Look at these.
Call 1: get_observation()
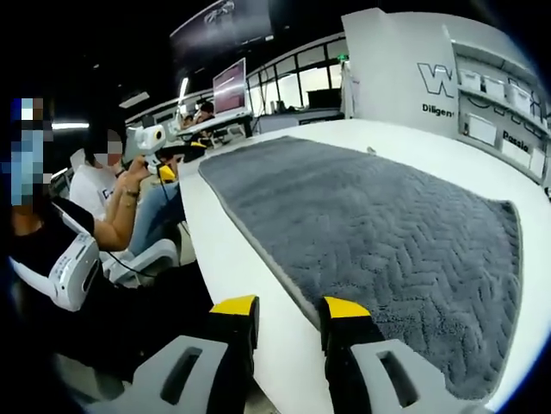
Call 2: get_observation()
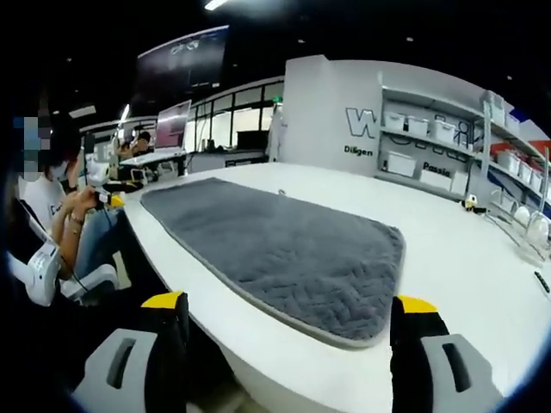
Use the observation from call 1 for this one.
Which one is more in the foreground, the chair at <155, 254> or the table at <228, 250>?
The table.

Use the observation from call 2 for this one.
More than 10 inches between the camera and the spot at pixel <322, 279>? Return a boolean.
False

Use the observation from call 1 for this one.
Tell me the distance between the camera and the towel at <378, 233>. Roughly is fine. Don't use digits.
Seven inches.

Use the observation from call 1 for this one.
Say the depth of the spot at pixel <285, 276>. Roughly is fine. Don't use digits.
Six inches.

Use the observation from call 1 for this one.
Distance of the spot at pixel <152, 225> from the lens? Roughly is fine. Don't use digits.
Twenty-one inches.

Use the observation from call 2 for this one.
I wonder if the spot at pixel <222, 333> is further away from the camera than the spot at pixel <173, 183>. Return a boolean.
False

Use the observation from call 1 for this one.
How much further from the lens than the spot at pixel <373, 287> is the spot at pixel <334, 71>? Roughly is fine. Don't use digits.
One hundred seven inches.

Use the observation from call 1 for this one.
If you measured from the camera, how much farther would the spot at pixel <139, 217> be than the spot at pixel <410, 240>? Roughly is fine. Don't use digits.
Fourteen inches.

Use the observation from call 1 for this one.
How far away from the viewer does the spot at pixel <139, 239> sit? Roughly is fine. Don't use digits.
Twenty inches.

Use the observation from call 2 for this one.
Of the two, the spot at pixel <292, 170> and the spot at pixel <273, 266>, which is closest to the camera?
The spot at pixel <273, 266>.

